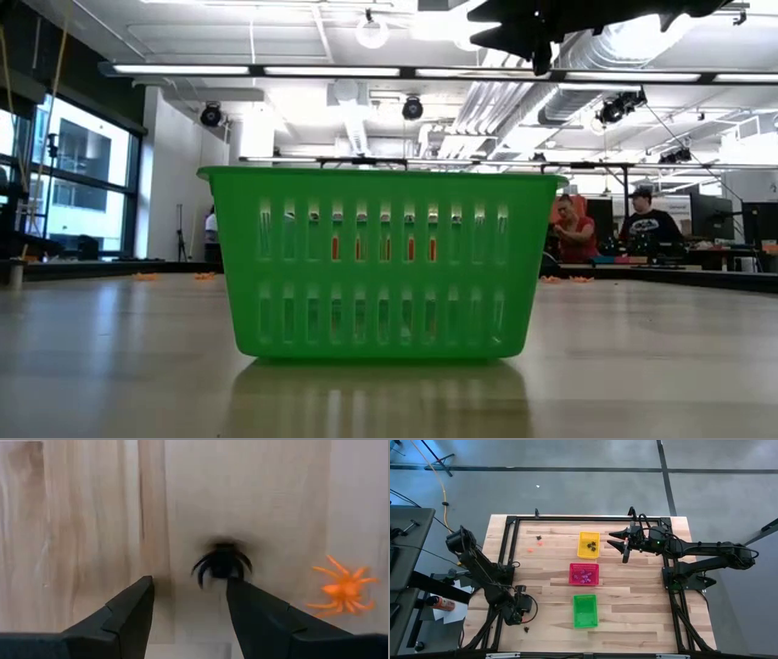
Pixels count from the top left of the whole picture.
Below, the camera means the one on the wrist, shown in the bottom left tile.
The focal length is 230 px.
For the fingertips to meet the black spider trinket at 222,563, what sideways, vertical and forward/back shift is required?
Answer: Right by 13 millimeters; up by 12 millimeters; forward by 3 millimeters
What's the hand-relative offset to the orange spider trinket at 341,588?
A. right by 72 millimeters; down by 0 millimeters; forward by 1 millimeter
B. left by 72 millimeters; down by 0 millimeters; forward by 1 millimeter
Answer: A.
